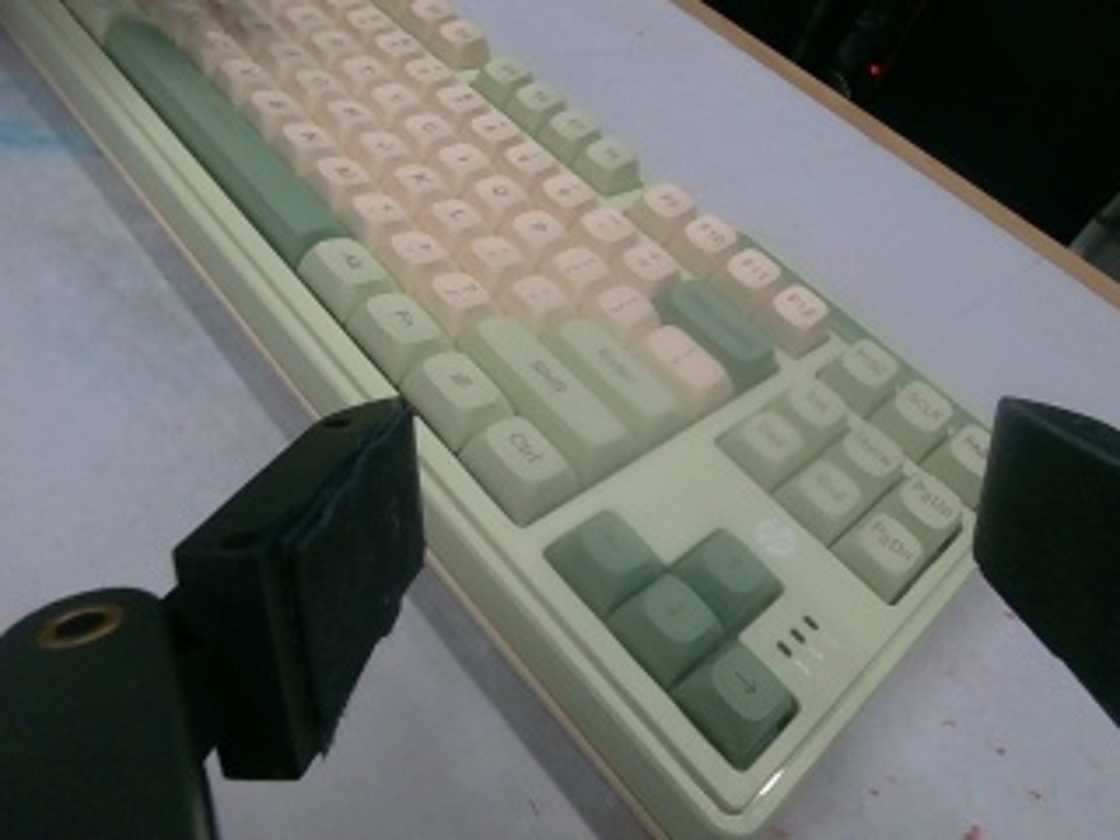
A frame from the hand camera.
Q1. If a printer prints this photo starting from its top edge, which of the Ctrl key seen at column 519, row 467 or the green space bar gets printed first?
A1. the green space bar

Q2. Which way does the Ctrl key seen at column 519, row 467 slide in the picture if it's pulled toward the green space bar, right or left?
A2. left

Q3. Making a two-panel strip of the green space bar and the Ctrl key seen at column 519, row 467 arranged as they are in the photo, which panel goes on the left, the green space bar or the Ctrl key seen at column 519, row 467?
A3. the green space bar

